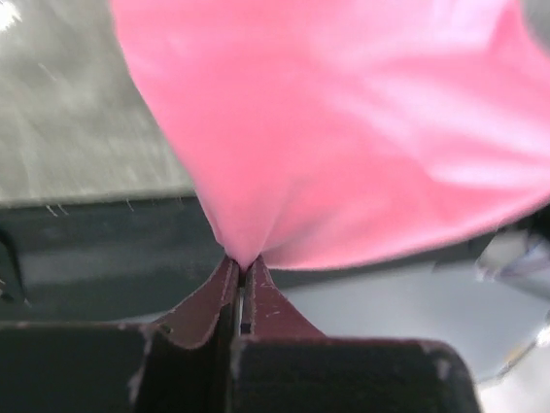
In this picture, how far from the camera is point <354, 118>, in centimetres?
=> 23.5 cm
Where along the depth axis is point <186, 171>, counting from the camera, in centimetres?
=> 25.2 cm
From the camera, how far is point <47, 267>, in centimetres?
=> 25.6 cm
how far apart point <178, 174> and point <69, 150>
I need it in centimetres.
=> 6.6 cm
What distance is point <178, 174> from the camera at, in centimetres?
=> 25.1 cm
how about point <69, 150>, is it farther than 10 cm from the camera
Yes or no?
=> yes
